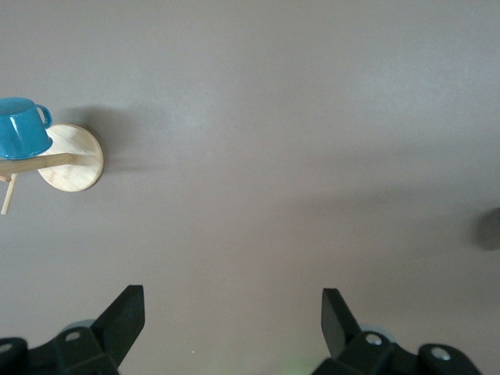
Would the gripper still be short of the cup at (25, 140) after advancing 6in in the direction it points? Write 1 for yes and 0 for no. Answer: 1
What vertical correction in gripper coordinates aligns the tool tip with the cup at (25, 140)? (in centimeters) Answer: up by 11.2
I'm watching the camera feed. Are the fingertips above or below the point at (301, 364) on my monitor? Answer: above
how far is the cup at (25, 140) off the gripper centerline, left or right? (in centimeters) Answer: left by 32.5
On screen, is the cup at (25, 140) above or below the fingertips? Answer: above
